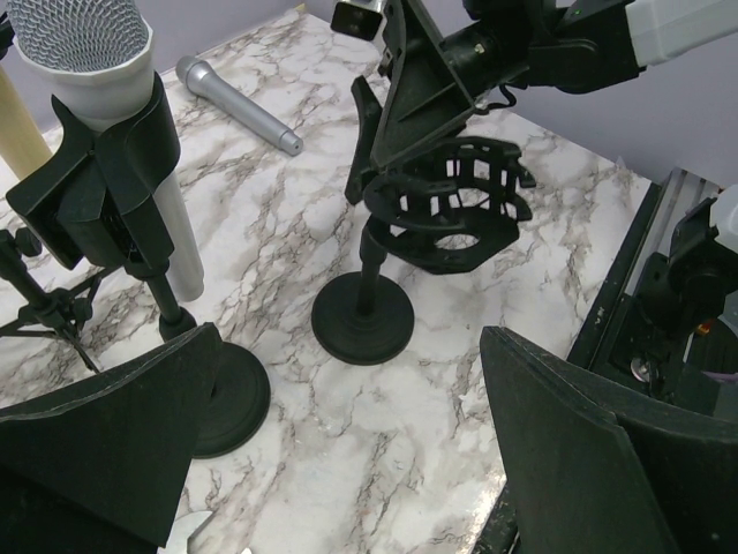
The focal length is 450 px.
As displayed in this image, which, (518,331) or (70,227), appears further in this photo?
(518,331)

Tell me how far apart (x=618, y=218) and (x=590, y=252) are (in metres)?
0.090

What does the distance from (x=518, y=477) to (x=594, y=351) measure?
0.444m

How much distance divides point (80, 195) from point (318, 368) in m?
0.305

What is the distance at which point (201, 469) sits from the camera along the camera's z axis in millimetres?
387

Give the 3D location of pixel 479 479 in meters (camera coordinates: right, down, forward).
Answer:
(0.098, 0.180, 0.410)

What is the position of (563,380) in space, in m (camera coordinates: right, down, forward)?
(0.040, 0.020, 0.094)

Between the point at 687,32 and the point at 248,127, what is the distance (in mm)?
522

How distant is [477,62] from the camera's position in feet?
1.201

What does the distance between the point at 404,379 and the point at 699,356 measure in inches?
13.93

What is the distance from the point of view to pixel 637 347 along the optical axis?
1.649ft

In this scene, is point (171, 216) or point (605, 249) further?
point (605, 249)

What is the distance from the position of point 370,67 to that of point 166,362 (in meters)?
0.770

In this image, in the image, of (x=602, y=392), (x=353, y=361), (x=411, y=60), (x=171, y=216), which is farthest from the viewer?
(x=353, y=361)

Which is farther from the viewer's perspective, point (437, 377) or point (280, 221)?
point (280, 221)

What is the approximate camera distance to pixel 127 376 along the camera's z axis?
10.1 centimetres

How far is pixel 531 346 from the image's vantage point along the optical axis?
0.120 meters

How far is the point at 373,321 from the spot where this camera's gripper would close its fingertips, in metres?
0.325

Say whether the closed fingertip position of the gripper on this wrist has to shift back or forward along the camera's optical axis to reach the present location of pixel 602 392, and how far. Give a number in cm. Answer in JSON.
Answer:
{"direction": "back", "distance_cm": 6.2}

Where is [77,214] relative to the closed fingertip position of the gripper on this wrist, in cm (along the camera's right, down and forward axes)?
(-10.9, -4.6, 2.7)

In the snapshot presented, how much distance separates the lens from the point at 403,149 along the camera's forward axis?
0.313m

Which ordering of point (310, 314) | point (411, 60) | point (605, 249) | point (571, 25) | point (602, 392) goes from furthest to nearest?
point (605, 249) → point (310, 314) → point (571, 25) → point (411, 60) → point (602, 392)

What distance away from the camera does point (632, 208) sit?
0.649 meters

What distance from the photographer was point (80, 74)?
17.2cm

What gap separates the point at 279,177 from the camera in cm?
59.9

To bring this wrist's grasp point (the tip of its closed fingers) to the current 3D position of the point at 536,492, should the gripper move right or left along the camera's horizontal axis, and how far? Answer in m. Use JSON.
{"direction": "right", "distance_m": 0.044}

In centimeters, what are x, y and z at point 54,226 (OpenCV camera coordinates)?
(-12.9, -2.3, 18.2)
